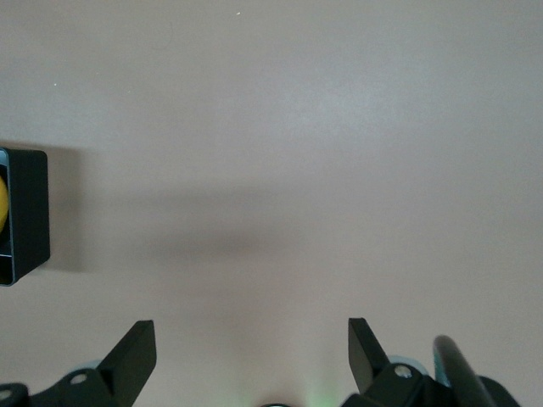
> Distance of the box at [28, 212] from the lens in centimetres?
57.5 centimetres
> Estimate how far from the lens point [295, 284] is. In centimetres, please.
65.8 centimetres
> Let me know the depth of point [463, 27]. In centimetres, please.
55.4 centimetres
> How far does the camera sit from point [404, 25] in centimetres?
55.7 centimetres
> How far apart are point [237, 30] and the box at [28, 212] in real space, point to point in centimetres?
48.9 centimetres
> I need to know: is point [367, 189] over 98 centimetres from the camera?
no
